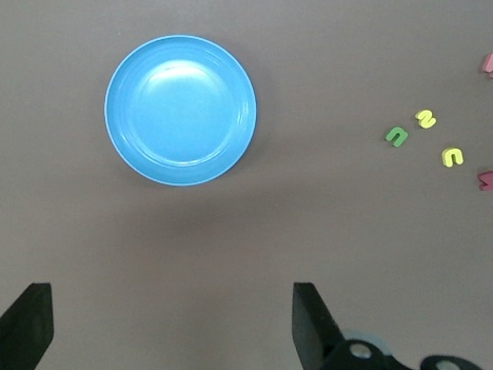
**Question:** my fingertips and the blue plate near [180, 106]: how far apart?
**Answer:** Around 0.398 m.

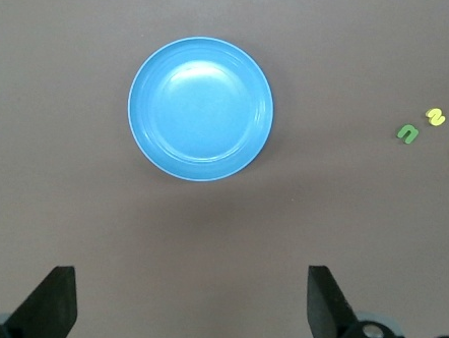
**Question:** my fingertips and the blue plate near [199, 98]: how far apart?
**Answer:** Around 0.399 m.

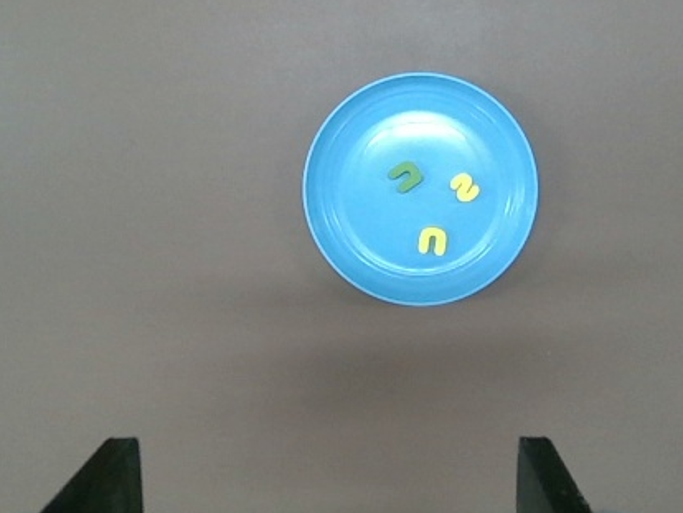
**Question:** my fingertips and the blue plate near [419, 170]: how far apart?
**Answer:** Around 0.405 m.

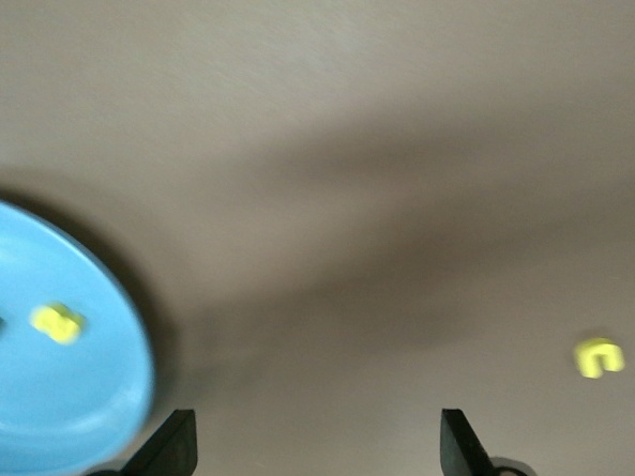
**Question:** my fingertips and the blue plate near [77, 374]: how far apart?
**Answer:** Around 0.193 m.

